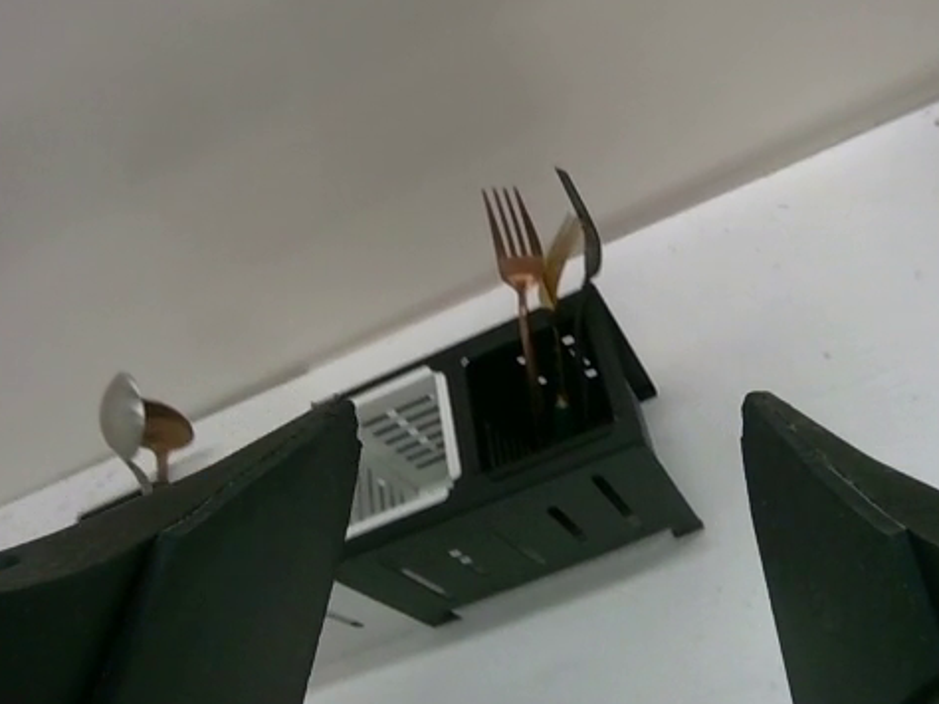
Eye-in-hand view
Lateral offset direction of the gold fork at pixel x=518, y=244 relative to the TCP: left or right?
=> Left
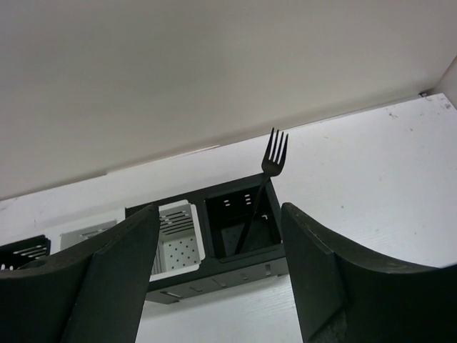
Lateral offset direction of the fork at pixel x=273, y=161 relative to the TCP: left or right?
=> Right
